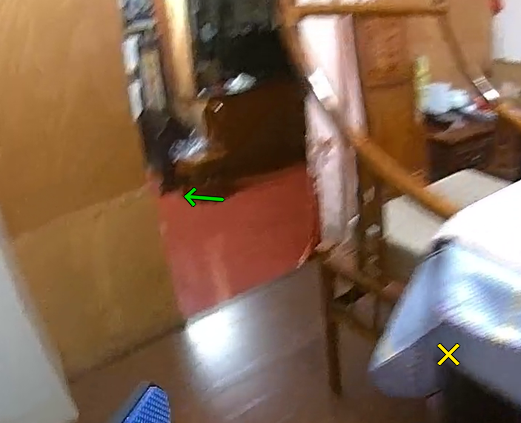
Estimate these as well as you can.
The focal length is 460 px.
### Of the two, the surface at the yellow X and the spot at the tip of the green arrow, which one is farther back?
the spot at the tip of the green arrow

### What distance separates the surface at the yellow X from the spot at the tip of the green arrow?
2997 millimetres

